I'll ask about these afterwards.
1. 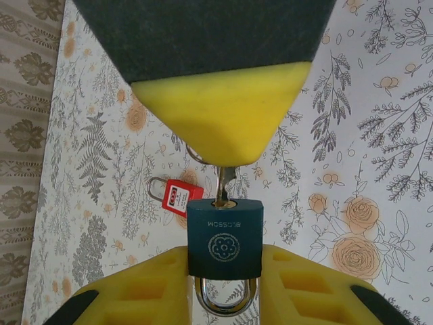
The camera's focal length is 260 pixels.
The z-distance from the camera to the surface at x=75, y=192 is forty-eight centimetres.
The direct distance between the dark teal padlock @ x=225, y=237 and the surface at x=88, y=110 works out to forty-seven centimetres.
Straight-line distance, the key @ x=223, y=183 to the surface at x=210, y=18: five centimetres.
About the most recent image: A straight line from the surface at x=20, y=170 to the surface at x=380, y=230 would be sixty-five centimetres long.
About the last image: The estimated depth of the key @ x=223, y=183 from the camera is eight centimetres.
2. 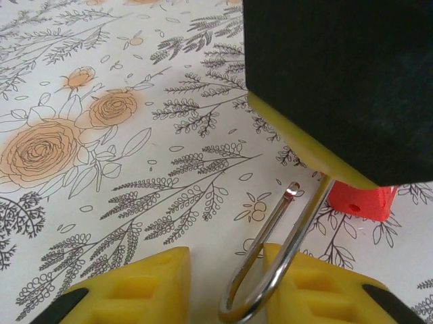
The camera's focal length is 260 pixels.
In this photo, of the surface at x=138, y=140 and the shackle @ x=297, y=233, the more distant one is the surface at x=138, y=140.
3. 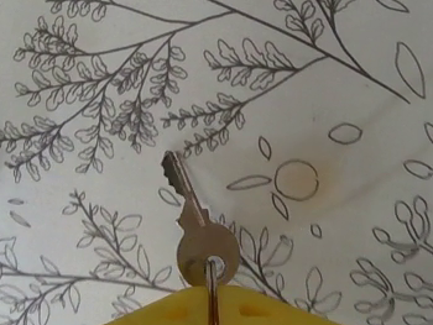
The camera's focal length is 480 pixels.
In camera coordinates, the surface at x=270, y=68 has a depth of ten centimetres.
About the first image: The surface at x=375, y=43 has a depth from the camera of twenty-four centimetres.
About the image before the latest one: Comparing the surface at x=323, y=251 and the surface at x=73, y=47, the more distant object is the surface at x=73, y=47.
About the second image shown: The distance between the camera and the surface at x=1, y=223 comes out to eleven centimetres.
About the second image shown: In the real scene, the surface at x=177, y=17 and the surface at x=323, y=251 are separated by nineteen centimetres, point to point.
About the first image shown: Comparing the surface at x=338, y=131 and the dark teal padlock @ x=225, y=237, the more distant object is the surface at x=338, y=131.
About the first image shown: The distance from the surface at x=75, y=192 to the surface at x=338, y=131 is forty-five centimetres.
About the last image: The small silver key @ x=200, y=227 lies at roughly eleven centimetres from the camera.
